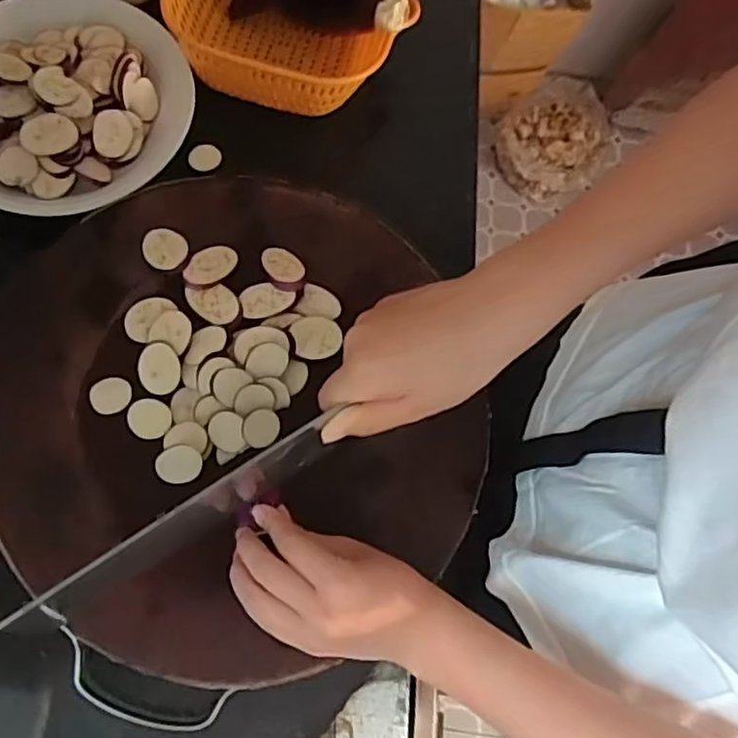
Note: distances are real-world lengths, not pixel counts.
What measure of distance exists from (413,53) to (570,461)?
456 mm

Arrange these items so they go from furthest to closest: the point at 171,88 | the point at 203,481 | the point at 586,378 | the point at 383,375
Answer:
the point at 171,88 → the point at 586,378 → the point at 203,481 → the point at 383,375

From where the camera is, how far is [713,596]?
1.007 ft

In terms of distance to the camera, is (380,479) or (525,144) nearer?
(380,479)

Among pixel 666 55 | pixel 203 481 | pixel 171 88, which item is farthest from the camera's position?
pixel 666 55

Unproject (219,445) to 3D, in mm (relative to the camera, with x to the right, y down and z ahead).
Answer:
(-106, 52, 435)

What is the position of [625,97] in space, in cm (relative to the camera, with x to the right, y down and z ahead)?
(54.4, -60.2, 156.0)

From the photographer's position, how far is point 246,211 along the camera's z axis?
1.632ft

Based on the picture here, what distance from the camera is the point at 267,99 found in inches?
21.99

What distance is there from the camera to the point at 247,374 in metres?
0.44

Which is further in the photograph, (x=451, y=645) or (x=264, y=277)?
(x=264, y=277)

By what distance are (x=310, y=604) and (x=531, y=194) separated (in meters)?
1.35

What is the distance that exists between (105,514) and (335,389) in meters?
0.20

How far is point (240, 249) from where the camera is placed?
1.595ft

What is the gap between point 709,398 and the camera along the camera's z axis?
32.0cm

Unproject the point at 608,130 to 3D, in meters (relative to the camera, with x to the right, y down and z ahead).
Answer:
(0.507, -0.530, 1.554)

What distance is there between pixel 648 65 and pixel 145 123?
1298mm

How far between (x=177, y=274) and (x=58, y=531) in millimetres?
201

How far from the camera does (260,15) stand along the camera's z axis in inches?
23.38

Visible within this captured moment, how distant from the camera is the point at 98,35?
529 millimetres

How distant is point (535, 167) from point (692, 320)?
1.18m

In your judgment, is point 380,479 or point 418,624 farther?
point 380,479

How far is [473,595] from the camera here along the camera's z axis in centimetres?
48.1
